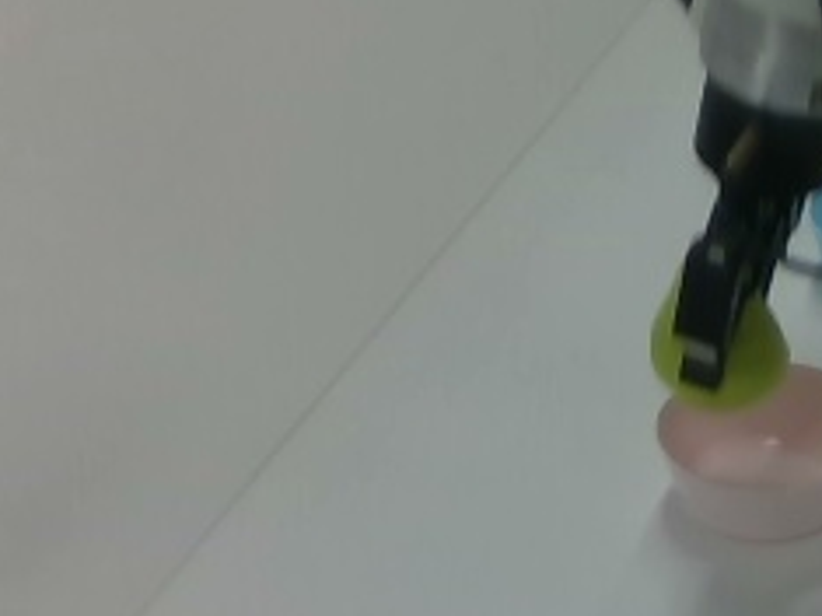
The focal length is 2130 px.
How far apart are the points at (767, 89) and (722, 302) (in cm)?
10.8
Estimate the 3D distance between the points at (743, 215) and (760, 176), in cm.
2.3
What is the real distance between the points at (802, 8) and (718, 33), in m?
0.049
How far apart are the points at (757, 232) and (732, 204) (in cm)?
2.2
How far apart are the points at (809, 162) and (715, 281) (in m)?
0.072
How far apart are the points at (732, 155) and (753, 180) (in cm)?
1.5
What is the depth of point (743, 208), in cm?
102.6
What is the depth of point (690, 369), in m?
1.082
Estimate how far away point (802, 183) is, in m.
1.018
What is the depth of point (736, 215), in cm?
103.0
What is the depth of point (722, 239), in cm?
102.8
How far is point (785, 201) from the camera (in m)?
1.023
